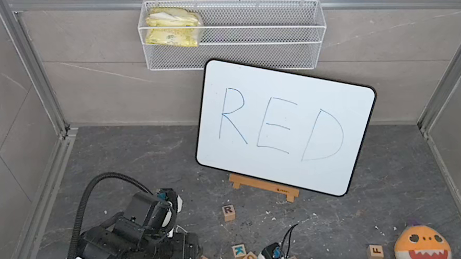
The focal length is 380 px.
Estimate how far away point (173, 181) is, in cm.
109.9
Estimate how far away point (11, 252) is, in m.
1.005
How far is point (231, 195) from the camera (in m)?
1.060
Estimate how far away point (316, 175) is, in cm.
96.4
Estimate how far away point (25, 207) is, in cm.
109.0
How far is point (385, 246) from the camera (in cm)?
95.5
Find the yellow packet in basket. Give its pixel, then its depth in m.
(173, 27), 0.888 m
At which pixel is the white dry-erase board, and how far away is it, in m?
(259, 122), 0.981 m
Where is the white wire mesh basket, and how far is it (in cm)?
(181, 33), 88.8 cm
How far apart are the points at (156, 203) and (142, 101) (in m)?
0.648
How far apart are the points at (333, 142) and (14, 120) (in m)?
0.834
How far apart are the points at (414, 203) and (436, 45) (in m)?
0.442
